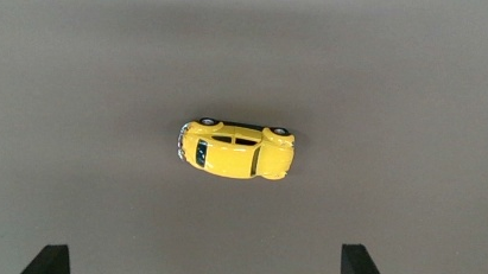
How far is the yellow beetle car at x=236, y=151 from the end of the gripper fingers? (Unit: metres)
The separation between the fingertips and the yellow beetle car at x=236, y=151 measures 0.248 metres.
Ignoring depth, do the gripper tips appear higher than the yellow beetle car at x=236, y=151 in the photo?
No.
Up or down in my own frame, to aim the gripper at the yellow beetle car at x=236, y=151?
For pointing at the yellow beetle car at x=236, y=151, the required vertical shift in gripper coordinates is down.
